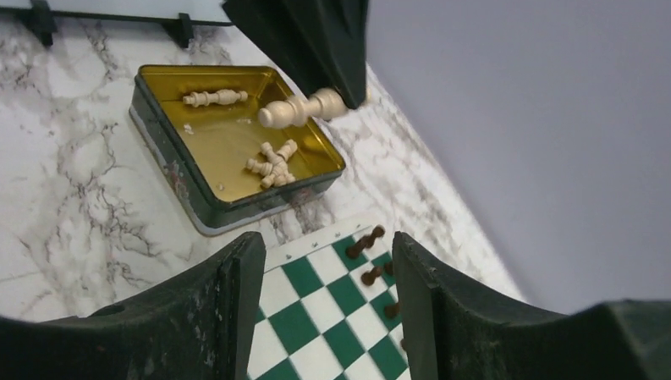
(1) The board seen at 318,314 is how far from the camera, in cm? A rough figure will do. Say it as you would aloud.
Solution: Thirty-five centimetres.
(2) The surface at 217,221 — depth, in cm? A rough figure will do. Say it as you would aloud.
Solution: Thirty-two centimetres.
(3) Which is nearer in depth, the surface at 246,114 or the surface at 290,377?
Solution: The surface at 290,377.
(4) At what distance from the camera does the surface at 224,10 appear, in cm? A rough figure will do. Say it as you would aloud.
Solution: Nineteen centimetres.
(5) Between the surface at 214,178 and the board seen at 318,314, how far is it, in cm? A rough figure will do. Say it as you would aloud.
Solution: Seventeen centimetres.
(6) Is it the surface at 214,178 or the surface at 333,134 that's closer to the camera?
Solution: The surface at 214,178.
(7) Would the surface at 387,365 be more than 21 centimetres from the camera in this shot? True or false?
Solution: True.
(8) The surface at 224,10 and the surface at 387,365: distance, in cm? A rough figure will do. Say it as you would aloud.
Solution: Thirty-three centimetres.
